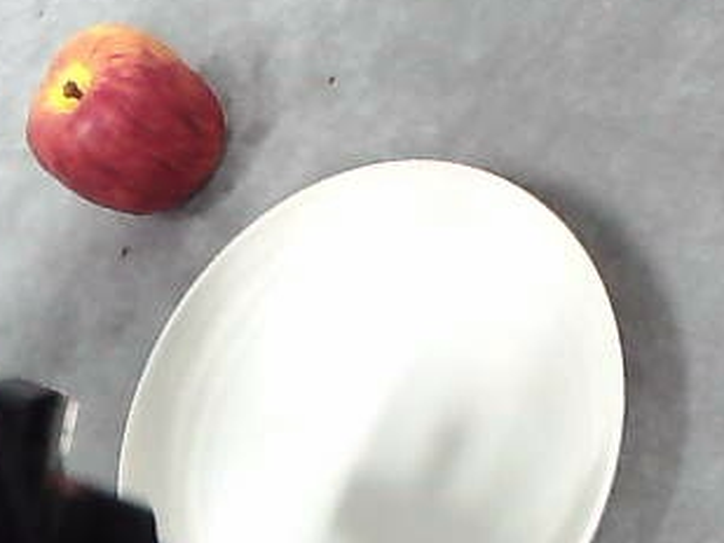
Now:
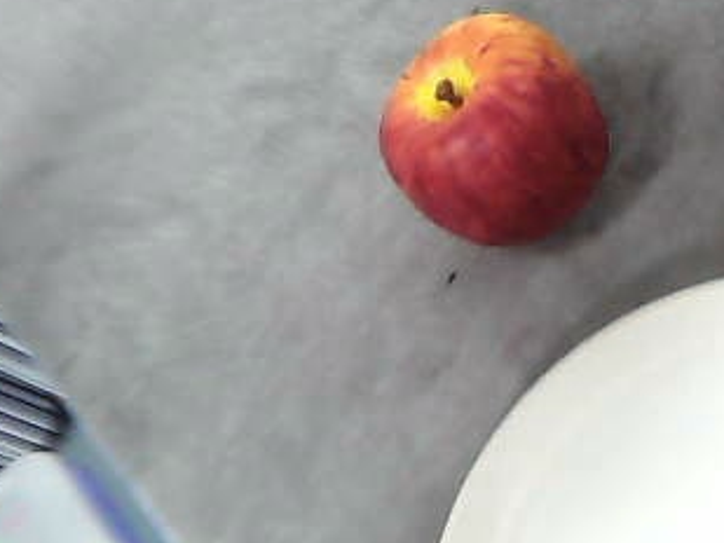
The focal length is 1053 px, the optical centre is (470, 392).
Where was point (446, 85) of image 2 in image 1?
[70, 85]
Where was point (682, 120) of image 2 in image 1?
[281, 91]
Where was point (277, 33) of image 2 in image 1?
out of view
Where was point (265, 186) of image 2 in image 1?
out of view
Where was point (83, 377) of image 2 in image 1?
out of view
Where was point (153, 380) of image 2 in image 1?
out of view
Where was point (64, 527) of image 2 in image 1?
out of view
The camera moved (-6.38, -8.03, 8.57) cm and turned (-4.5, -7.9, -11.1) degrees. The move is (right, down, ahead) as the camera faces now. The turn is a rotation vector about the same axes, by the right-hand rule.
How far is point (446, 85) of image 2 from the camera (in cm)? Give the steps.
Match in image 1: (70, 85)
Lens distortion: small
Corrected for the turn = (70, 85) rotated by (4.5, 7.9, 11.1) degrees = (292, -51)
Shift in x = 292 - 446 = -154 px
Pixels from centre = 292 - 470 = -178 px
Depth = (focal length · move right - pixels from centre · move ahead) / shift = (1053 · (-6.38) - (-178) · 8.57) / (-154) = (-6718.14 - (-1525.46)) / (-154) = -5192.68 / (-154) = 33.7 cm
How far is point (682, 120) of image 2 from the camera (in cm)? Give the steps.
Match in image 1: (281, 91)
Lens distortion: small
Corrected for the turn = (281, 91) rotated by (4.5, 7.9, 11.1) degrees = (494, -14)
Shift in x = 494 - 682 = -188 px
Pixels from centre = 494 - 470 = 24 px
Depth = (focal length · move right - pixels from centre · move ahead) / shift = (1053 · (-6.38) - 24 · 8.57) / (-188) = (-6718.14 - 205.68) / (-188) = -6923.82 / (-188) = 36.8 cm
